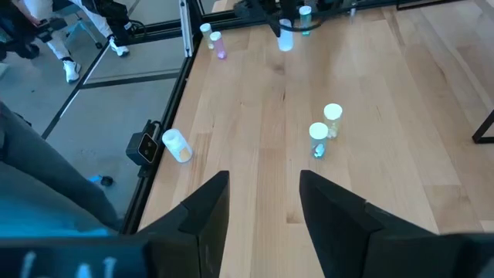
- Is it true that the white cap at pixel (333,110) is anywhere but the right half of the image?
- no
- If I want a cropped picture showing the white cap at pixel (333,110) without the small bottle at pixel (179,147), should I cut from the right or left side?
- left
